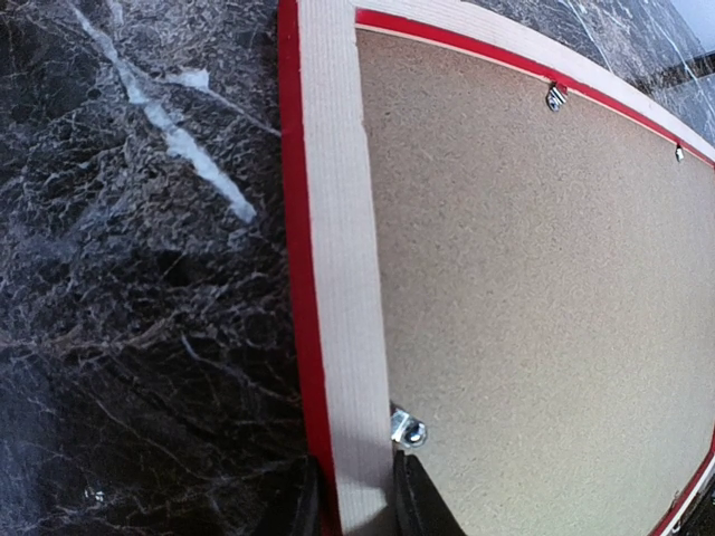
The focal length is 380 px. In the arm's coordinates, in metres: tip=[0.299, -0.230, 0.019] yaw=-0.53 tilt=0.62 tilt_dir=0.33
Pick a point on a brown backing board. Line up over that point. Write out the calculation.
Brown backing board: pixel (547, 239)
Going straight down, the gripper lands at: (356, 472)
Error right in the image ≈ 0.079 m
Error up in the image ≈ 0.066 m
Image right, in the arm's axes = (cos(yaw), sin(yaw)) = (cos(-0.53), sin(-0.53)) = (0.863, -0.506)
Image up, in the arm's axes = (-sin(yaw), cos(yaw)) = (0.506, 0.863)
Move = error right × image right + error up × image up = 0.079 × (0.863, -0.506) + 0.066 × (0.506, 0.863) = (0.102, 0.017) m
New position = tip + move = (0.299, -0.230) + (0.102, 0.017) = (0.401, -0.213) m
Distance to move = √(0.102² + 0.017²) = 0.103 m
Already lined up (within 0.02 m)? 0.103 ≥ 0.02, so no
